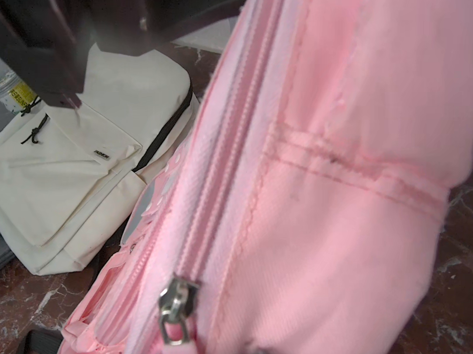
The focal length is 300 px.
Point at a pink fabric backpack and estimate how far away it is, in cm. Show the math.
Location: (291, 222)
Endpoints: (201, 107), (428, 282)
Size in the image = √((428 - 201)² + (282 - 107)²) = 287 px
True size ≈ 8.6 cm
Distance = focal length × true size / size in the image = 300 × 8.6 / 287 = 9.0 cm
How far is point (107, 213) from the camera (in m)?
0.45
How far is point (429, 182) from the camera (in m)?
0.09
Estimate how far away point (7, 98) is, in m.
0.65
